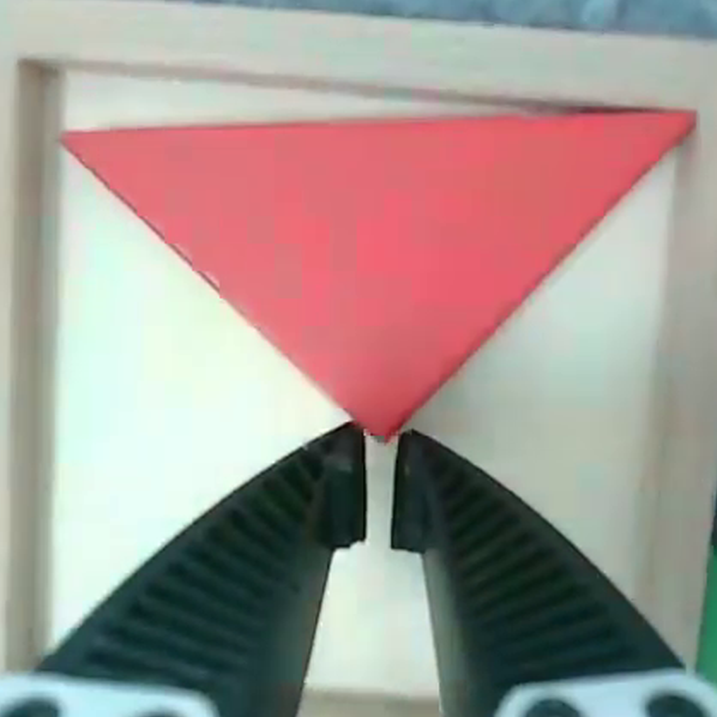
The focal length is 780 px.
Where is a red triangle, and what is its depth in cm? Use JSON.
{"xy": [374, 244], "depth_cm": 12.5}
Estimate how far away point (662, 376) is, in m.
0.129
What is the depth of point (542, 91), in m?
0.121
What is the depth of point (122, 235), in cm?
13.1
